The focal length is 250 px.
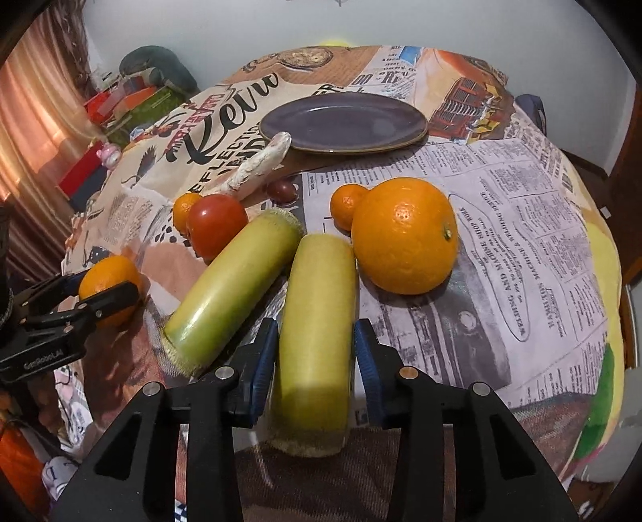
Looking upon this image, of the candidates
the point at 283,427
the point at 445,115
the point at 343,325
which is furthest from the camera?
the point at 445,115

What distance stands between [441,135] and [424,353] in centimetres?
23.7

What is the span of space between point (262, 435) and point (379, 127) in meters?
0.294

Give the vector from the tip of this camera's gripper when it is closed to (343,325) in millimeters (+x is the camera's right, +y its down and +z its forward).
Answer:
(12, -9, -19)

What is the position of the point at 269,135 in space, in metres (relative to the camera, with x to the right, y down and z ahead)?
(-0.047, -0.137, 0.233)

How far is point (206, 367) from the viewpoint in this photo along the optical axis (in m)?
0.118

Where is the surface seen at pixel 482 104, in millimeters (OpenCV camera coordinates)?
(268, -257, 262)

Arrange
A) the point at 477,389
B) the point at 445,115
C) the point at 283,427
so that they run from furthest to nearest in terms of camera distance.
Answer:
1. the point at 445,115
2. the point at 283,427
3. the point at 477,389

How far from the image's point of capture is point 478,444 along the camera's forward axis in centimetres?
4.2

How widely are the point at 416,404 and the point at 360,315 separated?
0.080 m

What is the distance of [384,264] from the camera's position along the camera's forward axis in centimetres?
12.1

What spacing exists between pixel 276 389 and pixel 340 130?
261 mm

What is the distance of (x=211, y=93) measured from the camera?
16.07 inches

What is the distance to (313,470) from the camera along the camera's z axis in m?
0.083

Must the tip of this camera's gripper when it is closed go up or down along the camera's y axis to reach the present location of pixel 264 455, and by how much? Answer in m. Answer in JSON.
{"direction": "down", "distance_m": 0.051}

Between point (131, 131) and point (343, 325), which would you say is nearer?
point (343, 325)

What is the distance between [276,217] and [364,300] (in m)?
0.074

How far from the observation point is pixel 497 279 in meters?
0.133

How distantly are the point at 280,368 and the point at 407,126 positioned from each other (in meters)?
0.263

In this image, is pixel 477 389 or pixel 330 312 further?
pixel 330 312

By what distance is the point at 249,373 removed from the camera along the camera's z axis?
0.078 m

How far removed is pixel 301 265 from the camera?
130 millimetres

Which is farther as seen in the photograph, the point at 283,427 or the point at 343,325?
the point at 343,325

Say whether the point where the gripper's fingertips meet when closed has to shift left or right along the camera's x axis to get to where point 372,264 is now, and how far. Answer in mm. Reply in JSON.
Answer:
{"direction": "right", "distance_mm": 29}

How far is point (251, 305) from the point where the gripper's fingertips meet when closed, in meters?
0.039

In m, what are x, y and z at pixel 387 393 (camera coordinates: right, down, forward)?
(0.024, 0.041, 0.070)

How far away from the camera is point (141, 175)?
0.304 m
